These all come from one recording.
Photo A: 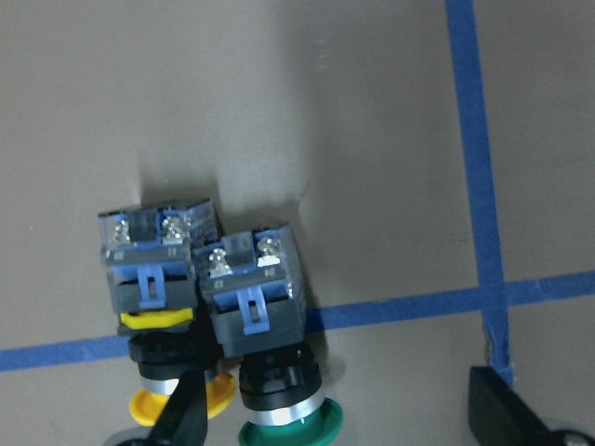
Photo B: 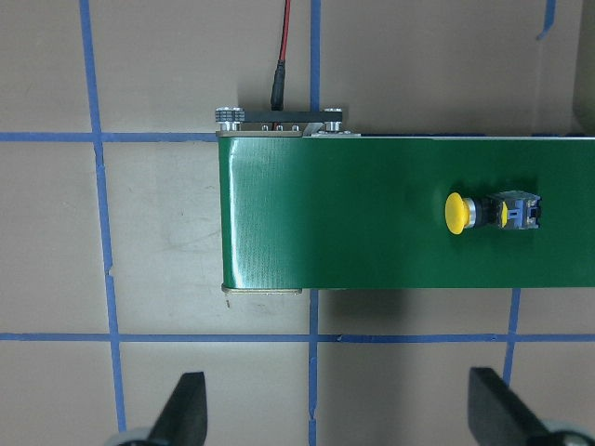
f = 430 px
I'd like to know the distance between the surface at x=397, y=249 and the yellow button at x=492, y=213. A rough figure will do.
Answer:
Roughly 0.09 meters in a straight line.
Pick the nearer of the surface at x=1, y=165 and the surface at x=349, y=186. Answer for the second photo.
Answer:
The surface at x=349, y=186 is closer.
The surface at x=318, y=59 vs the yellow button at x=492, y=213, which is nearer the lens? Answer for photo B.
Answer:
That would be the yellow button at x=492, y=213.
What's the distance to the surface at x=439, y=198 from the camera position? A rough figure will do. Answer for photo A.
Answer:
It's about 0.17 meters away.
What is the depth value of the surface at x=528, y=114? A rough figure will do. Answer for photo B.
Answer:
0.47 meters or so.
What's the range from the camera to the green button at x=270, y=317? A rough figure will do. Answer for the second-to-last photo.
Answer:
0.14 meters from the camera.
